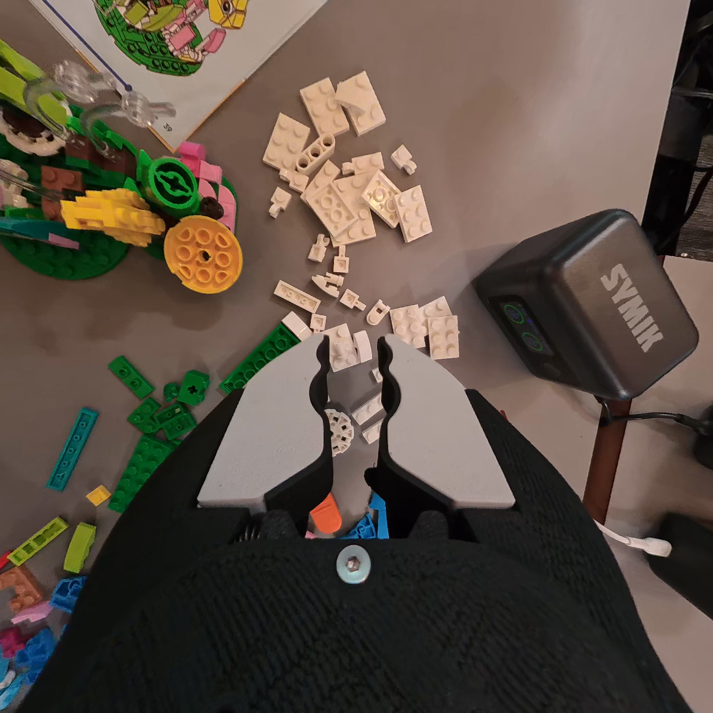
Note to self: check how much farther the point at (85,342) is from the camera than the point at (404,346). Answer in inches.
Approximately 1.5 inches
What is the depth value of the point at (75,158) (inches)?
Approximately 4.6 inches
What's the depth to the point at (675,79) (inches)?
Approximately 8.3 inches
